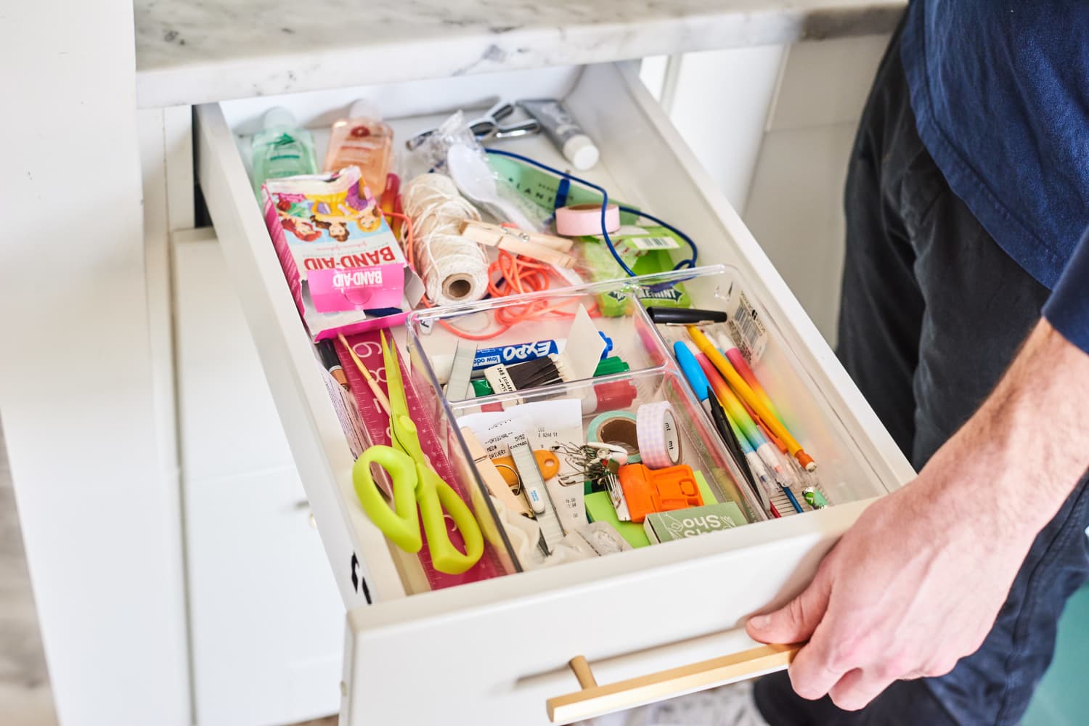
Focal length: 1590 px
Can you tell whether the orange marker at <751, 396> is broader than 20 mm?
nope

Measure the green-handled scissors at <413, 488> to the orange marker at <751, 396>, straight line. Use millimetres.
281 mm

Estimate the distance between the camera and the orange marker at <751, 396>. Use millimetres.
1197 mm

